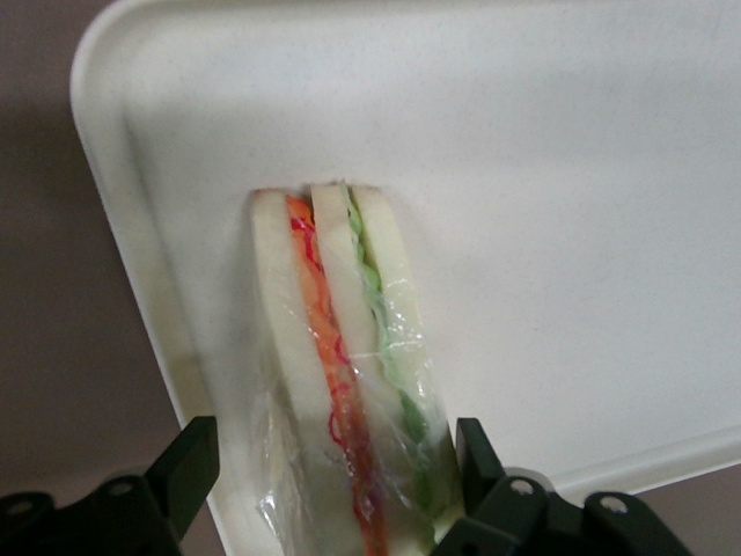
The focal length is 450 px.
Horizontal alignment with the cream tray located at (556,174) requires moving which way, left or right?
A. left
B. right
B.
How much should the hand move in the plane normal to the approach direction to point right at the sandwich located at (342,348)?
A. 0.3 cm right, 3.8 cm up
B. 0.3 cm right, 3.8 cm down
A.
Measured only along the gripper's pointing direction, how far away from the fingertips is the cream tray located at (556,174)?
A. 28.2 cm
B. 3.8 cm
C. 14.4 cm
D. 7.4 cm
B.
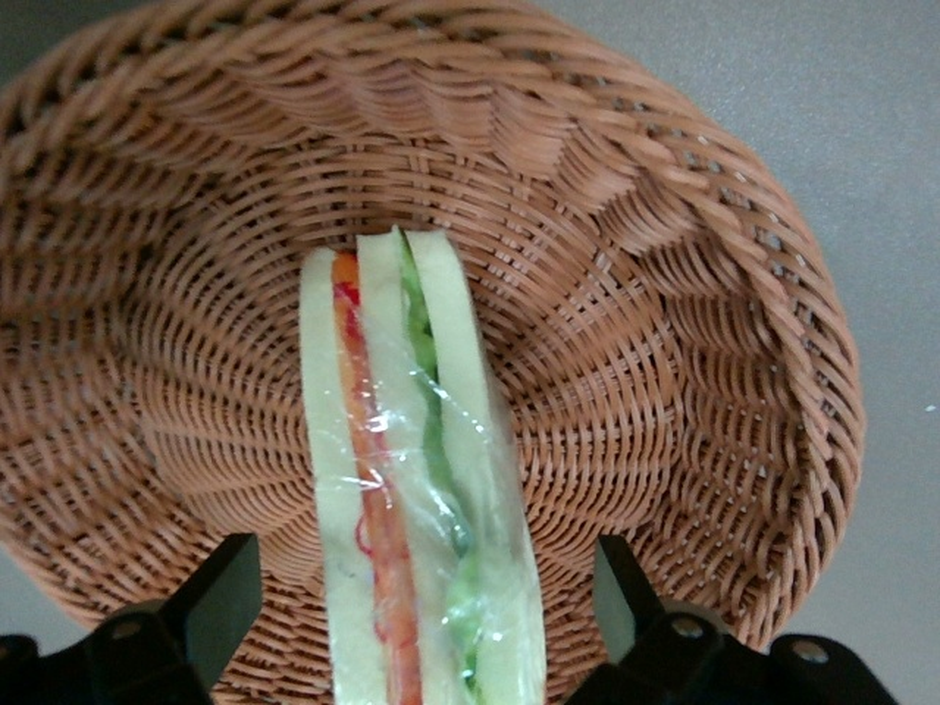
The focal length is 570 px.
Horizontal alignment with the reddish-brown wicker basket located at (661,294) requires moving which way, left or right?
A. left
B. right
B.
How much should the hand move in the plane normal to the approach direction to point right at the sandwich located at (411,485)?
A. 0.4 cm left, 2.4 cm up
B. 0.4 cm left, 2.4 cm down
A.
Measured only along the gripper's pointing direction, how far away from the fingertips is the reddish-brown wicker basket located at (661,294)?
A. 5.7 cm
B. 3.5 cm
B.
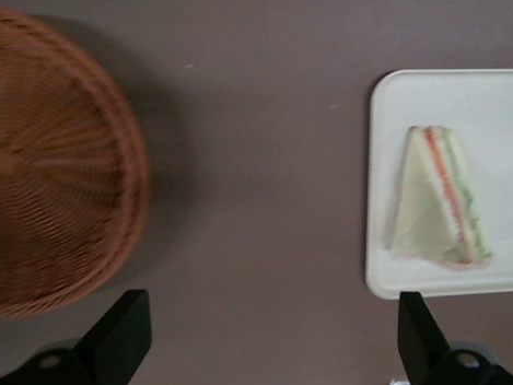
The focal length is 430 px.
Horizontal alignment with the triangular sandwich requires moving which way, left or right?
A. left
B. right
B.
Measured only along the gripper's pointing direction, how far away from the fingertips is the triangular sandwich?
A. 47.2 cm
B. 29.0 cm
B.
